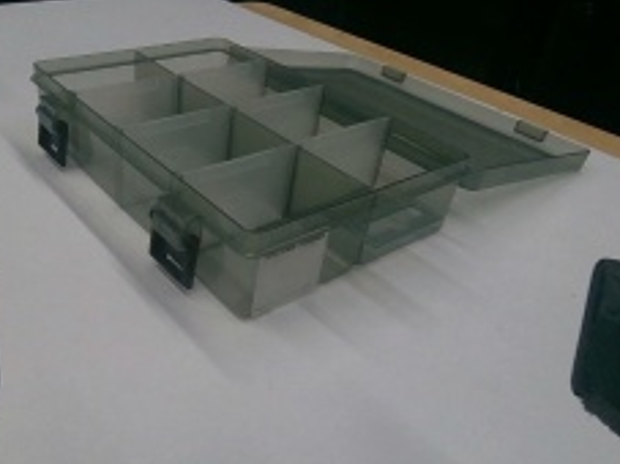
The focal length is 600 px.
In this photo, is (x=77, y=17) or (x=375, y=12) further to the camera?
(x=375, y=12)

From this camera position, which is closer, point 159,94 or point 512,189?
point 159,94

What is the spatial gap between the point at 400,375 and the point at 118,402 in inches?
3.93

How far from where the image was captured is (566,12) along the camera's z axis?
126.7cm

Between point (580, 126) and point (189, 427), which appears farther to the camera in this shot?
point (580, 126)

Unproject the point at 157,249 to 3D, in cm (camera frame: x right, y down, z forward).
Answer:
(-6.3, 0.7, 23.9)

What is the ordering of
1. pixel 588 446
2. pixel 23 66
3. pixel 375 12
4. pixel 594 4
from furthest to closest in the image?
pixel 375 12
pixel 594 4
pixel 23 66
pixel 588 446

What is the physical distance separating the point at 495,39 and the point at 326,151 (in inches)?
47.35

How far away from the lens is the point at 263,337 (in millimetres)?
223

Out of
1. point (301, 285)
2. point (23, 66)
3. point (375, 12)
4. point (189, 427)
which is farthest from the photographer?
point (375, 12)

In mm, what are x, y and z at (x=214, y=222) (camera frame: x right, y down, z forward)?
(-35, -3, 210)

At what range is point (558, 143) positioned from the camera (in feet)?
1.320

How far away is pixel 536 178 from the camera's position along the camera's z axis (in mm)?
375

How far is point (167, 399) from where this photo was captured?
19.1 cm

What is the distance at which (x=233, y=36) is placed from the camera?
0.537 meters

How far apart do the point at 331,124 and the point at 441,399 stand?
0.175 metres

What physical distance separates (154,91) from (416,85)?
219 millimetres

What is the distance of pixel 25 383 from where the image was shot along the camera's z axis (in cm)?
18.6

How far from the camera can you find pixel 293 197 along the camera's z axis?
0.279 metres

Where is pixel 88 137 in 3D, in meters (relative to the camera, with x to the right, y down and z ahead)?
(-0.108, -0.046, 0.279)

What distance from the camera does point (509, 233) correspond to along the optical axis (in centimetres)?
31.7

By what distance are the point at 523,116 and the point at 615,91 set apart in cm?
93.8

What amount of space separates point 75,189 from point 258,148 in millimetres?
95
